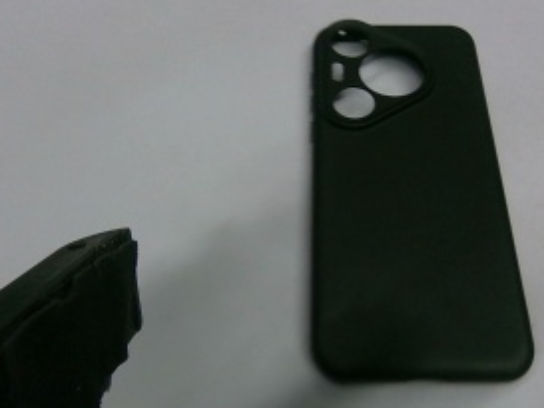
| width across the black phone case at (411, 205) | 7.6 cm |
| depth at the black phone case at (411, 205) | 17.1 cm |
